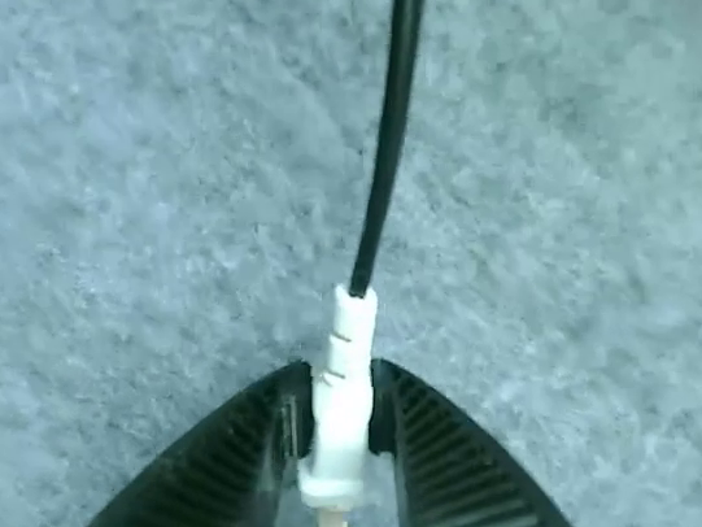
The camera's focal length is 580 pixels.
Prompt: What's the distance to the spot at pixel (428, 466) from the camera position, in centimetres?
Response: 9.6

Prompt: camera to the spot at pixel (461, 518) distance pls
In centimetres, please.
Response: 8.5

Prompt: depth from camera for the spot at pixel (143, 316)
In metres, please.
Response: 0.155

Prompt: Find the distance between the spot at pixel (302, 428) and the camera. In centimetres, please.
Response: 12.3

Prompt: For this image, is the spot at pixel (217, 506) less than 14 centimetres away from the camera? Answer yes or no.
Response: yes

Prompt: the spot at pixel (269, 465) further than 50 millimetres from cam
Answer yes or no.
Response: yes

